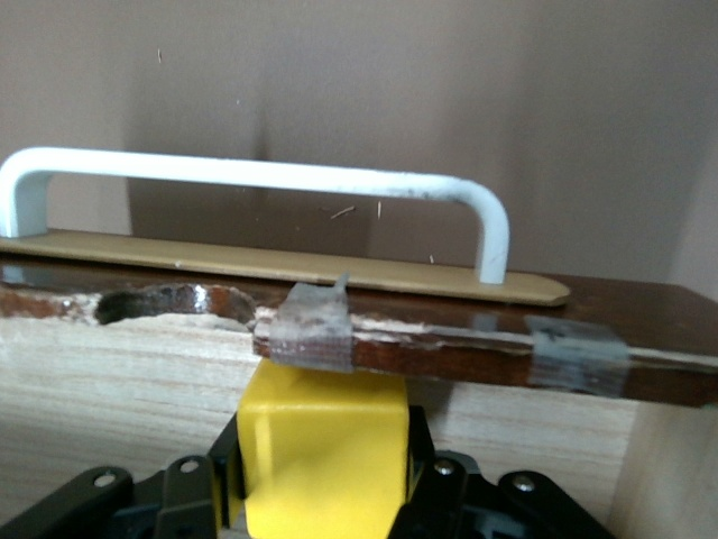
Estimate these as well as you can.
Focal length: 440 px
<question>Given the yellow block located at [323, 455] and pixel [305, 89], return the one closer to the camera.</question>
<answer>the yellow block located at [323, 455]</answer>
<question>Okay, how far behind pixel [411, 420] does pixel [623, 164] sit?</question>
<answer>about 12 centimetres</answer>
<question>how about pixel [598, 81], is it farther than 10 centimetres from the camera
(yes/no)</question>
<answer>yes</answer>
<question>What depth would a depth sensor at the camera report for pixel [331, 462]?</question>
<answer>about 13 centimetres</answer>
